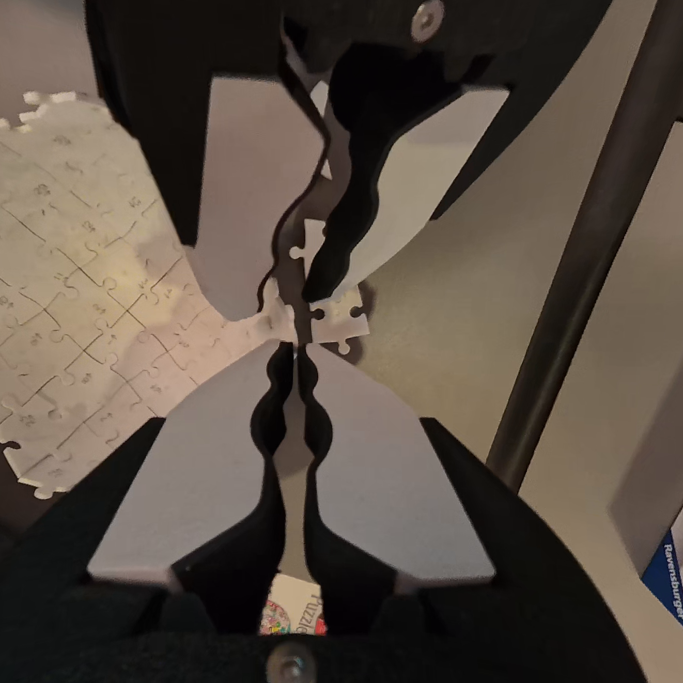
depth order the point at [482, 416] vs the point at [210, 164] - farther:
The point at [482, 416].
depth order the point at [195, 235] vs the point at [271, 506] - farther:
The point at [195, 235].
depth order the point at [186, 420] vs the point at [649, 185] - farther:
The point at [649, 185].
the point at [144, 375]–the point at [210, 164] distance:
0.139 metres.
